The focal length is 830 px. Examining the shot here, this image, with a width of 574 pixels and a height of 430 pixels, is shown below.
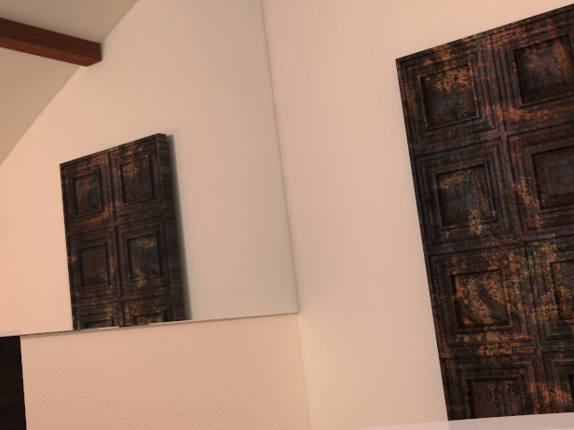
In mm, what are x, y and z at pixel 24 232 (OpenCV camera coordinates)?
(-662, 44, 2118)

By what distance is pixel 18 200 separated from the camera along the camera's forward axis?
2121 millimetres

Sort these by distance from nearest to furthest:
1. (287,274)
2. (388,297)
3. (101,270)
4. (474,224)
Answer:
(101,270), (474,224), (388,297), (287,274)

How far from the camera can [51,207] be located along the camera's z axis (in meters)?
2.19

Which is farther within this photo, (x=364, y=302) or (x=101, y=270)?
(x=364, y=302)

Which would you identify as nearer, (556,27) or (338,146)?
(556,27)

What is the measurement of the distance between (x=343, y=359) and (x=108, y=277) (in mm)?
913

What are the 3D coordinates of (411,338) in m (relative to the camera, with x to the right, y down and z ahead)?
(0.40, 0.40, 2.65)

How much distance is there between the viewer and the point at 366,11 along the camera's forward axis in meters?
2.83

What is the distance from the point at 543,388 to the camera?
7.55 feet

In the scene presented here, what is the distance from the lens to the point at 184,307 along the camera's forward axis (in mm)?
2497

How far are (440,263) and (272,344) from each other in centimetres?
66

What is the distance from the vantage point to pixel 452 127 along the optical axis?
2.53 meters

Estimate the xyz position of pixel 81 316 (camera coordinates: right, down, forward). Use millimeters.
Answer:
(-542, 270, 2203)

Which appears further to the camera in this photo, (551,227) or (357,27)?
(357,27)

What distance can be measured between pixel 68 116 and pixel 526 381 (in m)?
1.49

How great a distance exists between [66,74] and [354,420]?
1.44 metres

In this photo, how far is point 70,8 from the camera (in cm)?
239

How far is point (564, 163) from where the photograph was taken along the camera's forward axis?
2.28m

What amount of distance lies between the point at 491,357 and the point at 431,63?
3.04 ft

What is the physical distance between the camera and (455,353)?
2476 mm

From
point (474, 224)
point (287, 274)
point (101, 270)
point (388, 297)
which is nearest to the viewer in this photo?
point (101, 270)

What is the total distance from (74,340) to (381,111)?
1245 millimetres
